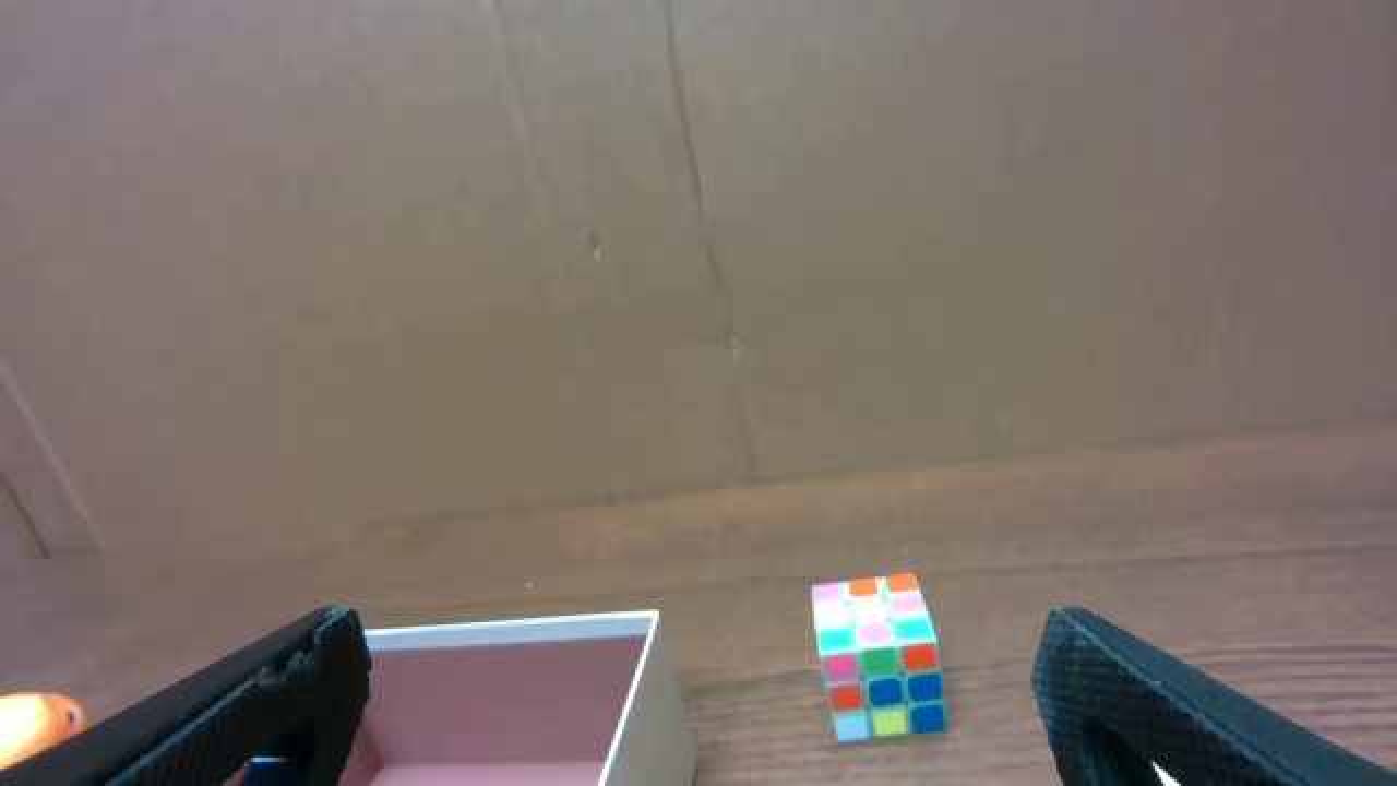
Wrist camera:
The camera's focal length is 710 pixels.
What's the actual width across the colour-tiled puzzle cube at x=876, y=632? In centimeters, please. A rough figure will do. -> Approximately 5 cm.
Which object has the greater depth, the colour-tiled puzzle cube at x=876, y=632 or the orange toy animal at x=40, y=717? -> The orange toy animal.
